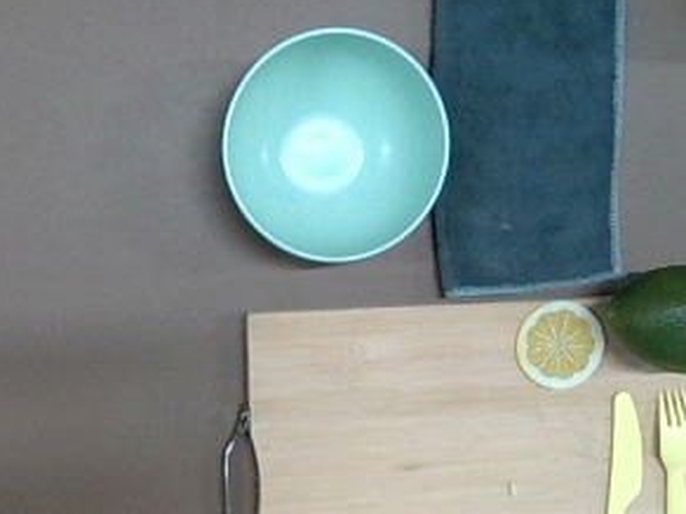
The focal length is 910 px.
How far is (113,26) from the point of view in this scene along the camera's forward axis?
0.566m

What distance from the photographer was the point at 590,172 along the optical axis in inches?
24.54

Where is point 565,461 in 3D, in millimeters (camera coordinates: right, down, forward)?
(147, 138, 621)

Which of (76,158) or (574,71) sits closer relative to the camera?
(76,158)

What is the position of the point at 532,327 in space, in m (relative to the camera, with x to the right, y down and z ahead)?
(0.121, 0.047, 0.611)

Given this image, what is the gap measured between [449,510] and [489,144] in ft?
0.789

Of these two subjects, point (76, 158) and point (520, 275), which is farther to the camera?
point (520, 275)

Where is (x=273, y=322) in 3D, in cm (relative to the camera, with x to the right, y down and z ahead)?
(-4.5, 4.2, 58.0)

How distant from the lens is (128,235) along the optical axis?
1.874 feet

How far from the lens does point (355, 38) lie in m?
0.551

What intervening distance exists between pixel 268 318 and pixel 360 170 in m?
0.109

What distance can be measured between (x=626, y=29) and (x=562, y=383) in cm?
23.0

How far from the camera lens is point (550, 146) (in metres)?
0.617

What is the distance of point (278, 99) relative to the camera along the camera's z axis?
0.564m

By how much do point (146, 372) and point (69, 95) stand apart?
18.1 centimetres

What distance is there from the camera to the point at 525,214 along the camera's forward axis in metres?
0.616

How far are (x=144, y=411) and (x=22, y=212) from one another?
0.149 meters

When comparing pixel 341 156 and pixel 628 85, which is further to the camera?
pixel 628 85

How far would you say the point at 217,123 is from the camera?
1.903 feet

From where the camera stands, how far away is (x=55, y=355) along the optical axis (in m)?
0.565

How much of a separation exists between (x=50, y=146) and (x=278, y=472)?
254mm
